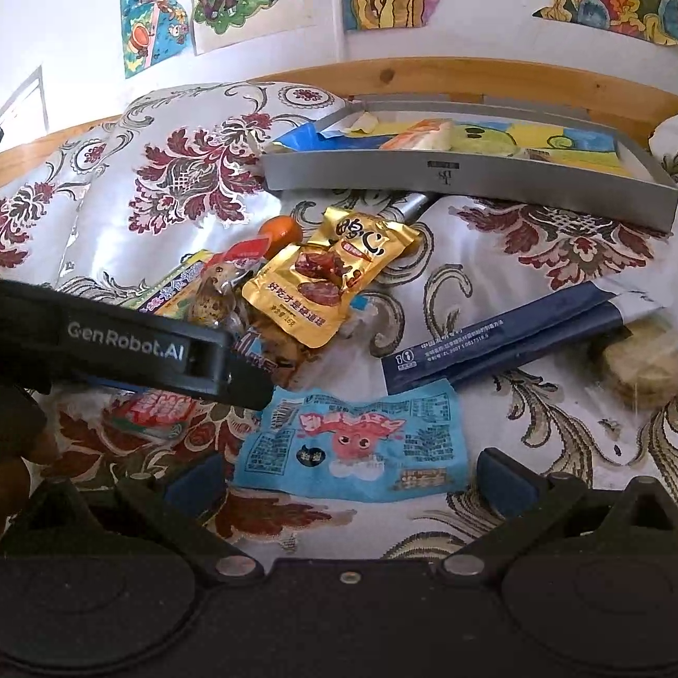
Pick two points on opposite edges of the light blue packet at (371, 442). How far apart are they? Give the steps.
Real size: about 8.9 cm
Edge pixels: (241, 449), (463, 438)
Size in the image = sqrt((463 - 241)^2 + (449 - 438)^2) = 222 px
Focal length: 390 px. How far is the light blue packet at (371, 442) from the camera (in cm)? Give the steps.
Distance = focal length * real size / size in the image = 390 * 8.9 / 222 = 15.6 cm
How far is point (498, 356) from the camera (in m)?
0.181
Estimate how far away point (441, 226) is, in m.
0.247
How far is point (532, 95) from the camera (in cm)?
37.2
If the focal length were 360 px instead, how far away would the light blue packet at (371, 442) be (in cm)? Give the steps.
Distance = focal length * real size / size in the image = 360 * 8.9 / 222 = 14.4 cm
